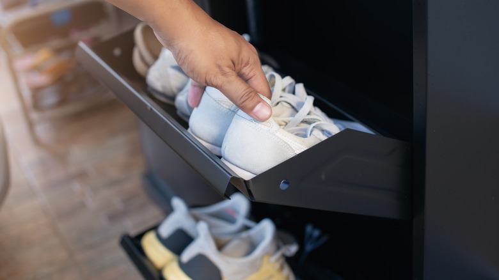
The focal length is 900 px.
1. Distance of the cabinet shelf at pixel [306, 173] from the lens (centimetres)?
99.3 cm
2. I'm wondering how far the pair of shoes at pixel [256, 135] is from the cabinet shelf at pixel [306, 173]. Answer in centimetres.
7.1 cm
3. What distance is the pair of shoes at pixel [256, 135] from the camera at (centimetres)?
100.8 cm
